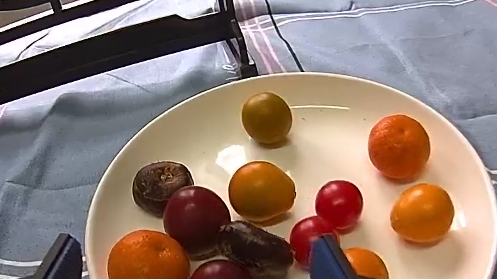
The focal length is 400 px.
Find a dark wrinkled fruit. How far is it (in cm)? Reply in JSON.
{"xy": [159, 180], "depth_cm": 26.9}
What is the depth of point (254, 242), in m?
0.199
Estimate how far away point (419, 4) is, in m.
0.460
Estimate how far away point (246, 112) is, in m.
0.300
